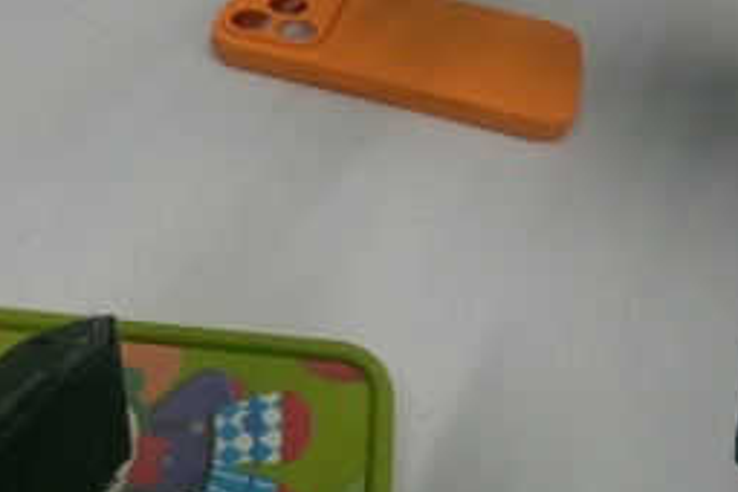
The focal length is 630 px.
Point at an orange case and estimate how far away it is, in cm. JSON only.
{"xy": [400, 44], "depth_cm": 26.3}
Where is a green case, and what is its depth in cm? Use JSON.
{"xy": [241, 484], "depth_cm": 14.5}
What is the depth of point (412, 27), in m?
0.27
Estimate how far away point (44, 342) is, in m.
0.08
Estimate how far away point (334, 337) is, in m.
0.18
